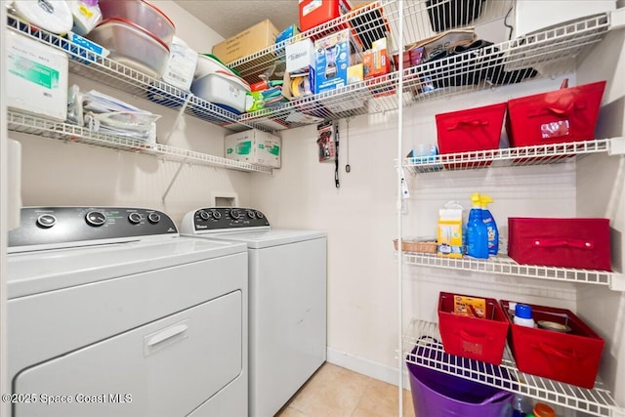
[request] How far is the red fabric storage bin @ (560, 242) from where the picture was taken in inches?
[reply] 41.4
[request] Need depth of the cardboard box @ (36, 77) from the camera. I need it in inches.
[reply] 38.4
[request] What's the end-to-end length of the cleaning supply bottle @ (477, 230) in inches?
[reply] 10.6
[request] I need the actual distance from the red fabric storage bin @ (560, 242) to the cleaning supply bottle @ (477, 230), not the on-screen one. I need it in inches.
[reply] 10.4
